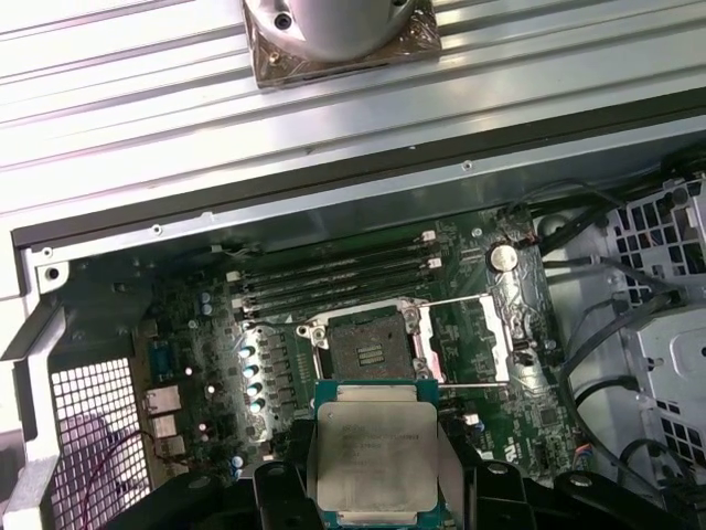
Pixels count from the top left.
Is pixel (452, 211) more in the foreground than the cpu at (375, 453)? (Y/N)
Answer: N
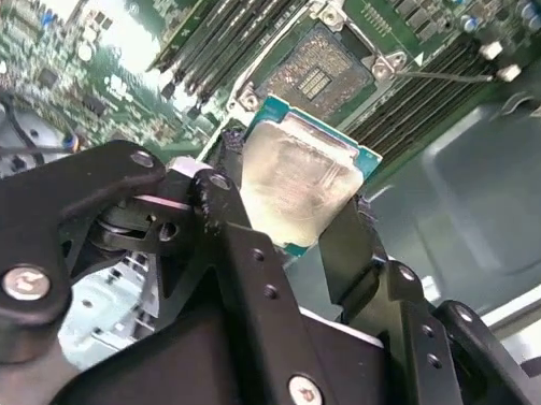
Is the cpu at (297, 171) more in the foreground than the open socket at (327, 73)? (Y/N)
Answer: Y
